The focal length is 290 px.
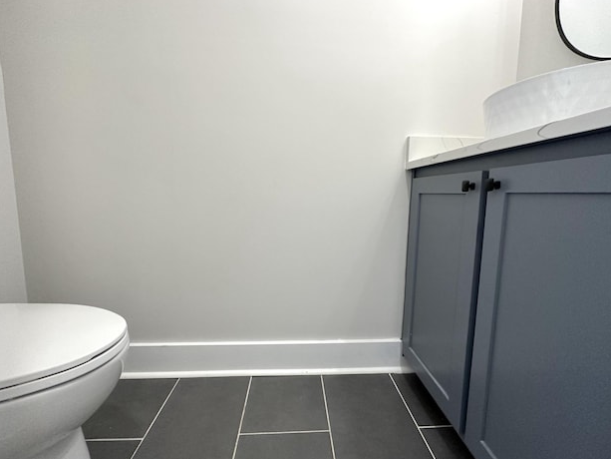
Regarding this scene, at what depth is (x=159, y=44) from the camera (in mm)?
1074

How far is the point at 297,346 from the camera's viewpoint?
48.9 inches

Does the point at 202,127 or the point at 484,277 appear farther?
the point at 202,127

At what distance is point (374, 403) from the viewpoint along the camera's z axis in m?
1.08

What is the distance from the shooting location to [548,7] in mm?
1084

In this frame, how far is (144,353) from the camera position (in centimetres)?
122

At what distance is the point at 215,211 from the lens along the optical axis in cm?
117

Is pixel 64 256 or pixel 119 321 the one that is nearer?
pixel 119 321

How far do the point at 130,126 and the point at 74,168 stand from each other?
272 mm

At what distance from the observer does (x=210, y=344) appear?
1227 mm

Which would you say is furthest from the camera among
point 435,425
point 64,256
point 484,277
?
point 64,256

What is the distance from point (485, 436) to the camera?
70 cm

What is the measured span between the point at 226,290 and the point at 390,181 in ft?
2.67

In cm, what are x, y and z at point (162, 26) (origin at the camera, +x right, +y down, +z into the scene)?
(-52, -74, 106)

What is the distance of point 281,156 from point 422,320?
819mm

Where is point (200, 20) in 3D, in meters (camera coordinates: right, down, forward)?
(-0.38, -0.77, 1.07)

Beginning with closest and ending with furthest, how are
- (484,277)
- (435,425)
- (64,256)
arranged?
(484,277) → (435,425) → (64,256)

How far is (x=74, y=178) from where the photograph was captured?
1133mm

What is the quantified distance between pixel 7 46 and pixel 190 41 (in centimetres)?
65

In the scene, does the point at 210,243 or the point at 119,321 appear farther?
the point at 210,243

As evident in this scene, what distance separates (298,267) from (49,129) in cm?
108

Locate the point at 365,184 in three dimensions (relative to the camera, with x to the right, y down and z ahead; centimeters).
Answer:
(25, -19, 119)

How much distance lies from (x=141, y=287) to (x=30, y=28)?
3.35 feet
